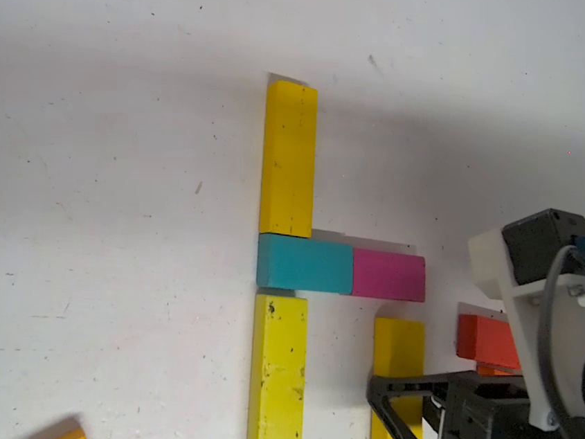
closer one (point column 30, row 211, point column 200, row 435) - Point column 30, row 211
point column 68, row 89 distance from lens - 9.2 inches
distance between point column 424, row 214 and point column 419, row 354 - 3.7 inches
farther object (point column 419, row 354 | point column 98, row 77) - Point column 419, row 354
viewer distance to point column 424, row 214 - 14.2 inches
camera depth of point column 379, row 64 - 13.9 inches
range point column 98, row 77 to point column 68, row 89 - 0.7 inches
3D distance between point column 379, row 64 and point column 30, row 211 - 10.1 inches
